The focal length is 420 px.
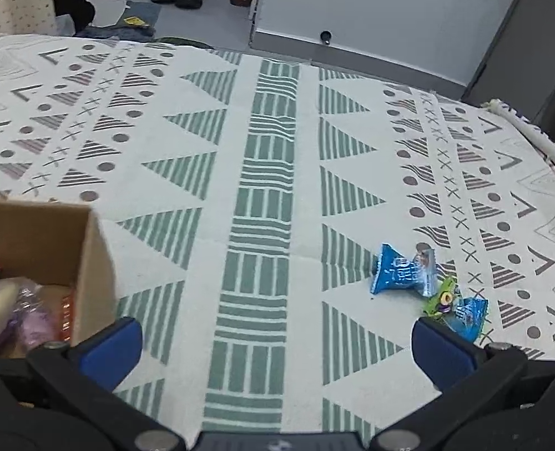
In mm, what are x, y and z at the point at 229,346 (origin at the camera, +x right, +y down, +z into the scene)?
(-35, 88, 291)

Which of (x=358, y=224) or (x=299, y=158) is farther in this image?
(x=299, y=158)

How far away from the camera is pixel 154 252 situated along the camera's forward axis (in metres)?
0.33

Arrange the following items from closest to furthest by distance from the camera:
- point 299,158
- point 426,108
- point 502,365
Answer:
point 502,365
point 299,158
point 426,108

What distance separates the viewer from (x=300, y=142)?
17.85 inches

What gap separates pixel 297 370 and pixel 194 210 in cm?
16.8

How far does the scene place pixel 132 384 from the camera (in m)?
0.26

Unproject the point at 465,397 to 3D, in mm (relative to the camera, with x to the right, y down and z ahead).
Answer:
(37, 34, 71)

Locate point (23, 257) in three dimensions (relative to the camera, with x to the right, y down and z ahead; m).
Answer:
(-0.176, 0.023, 0.248)

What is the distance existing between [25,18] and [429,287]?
0.89m

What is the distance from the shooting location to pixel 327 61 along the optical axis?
4.829ft

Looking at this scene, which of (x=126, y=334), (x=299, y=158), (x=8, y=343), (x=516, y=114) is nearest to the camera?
(x=126, y=334)

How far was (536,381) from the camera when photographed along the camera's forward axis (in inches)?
3.00

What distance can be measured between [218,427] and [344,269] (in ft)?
0.57

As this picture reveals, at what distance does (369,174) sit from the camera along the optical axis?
443 mm

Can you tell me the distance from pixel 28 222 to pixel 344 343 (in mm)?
243

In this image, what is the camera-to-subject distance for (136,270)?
314mm

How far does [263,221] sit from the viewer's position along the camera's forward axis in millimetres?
374

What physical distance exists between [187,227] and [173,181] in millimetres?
60

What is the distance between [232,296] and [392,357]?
13.7 cm

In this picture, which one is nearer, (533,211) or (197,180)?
(197,180)

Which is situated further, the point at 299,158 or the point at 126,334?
the point at 299,158

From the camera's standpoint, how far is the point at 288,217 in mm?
382
